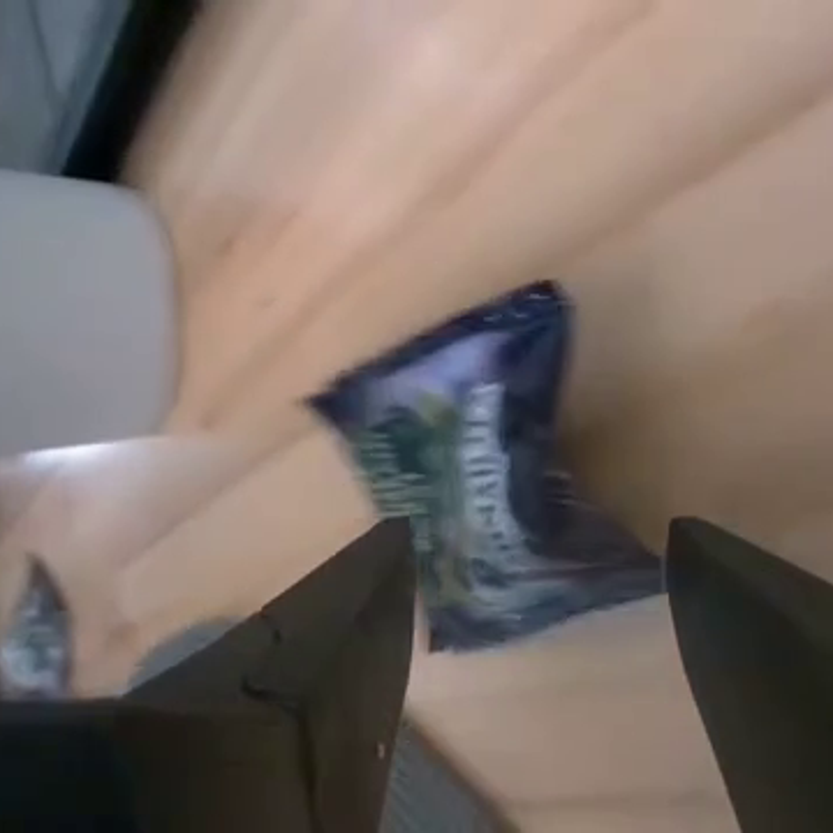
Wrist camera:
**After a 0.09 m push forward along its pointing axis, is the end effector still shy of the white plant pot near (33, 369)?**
yes

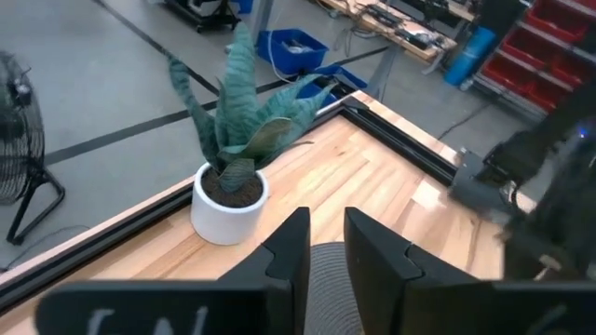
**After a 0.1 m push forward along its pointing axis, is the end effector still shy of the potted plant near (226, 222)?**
yes

